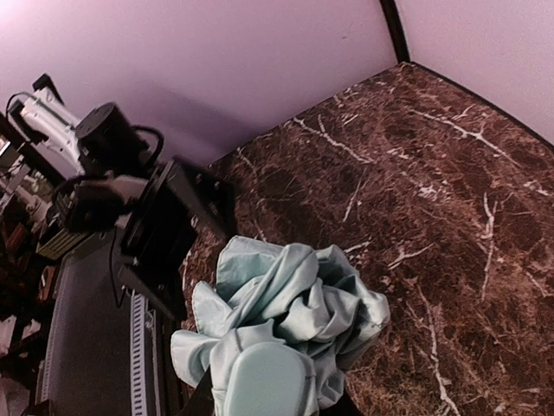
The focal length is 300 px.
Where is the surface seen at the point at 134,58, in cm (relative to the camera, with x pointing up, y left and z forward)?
(34.5, 30.8, 57.5)

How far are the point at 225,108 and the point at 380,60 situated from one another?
1.493 ft

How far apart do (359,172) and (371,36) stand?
1.479ft

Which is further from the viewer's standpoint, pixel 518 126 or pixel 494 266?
pixel 518 126

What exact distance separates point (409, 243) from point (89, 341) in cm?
66.3

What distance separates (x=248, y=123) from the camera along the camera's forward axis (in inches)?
29.84

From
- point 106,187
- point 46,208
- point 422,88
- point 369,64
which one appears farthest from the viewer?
point 46,208

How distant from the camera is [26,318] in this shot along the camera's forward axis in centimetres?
70.4

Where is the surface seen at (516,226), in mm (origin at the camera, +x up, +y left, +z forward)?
(-24, -340, 309)

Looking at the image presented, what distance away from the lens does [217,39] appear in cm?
60.1

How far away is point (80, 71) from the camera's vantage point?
0.55 meters

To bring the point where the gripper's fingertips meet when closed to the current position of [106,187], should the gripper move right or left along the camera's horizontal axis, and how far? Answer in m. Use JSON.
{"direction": "left", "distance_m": 0.133}

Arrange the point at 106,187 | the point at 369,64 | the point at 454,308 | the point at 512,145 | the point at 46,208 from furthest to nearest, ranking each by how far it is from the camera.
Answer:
the point at 46,208, the point at 369,64, the point at 512,145, the point at 454,308, the point at 106,187

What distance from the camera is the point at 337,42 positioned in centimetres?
67.0

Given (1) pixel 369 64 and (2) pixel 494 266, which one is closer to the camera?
(2) pixel 494 266

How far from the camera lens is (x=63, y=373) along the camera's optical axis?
0.51 meters

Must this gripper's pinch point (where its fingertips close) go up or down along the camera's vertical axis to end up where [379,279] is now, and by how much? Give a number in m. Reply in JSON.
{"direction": "down", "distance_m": 0.042}

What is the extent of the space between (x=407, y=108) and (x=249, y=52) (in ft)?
1.26

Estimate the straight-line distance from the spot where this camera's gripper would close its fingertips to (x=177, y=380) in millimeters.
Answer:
399

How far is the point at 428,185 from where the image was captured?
0.42 meters

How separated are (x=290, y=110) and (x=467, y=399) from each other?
0.73 metres

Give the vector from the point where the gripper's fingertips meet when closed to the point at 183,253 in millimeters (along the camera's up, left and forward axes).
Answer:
(6, 89, 202)

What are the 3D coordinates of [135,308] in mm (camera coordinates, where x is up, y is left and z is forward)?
(-202, 270, 537)

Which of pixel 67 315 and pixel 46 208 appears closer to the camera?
pixel 67 315

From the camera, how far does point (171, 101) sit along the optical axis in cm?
66.8

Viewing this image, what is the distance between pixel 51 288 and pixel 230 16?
0.96 metres

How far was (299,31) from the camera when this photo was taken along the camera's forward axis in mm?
635
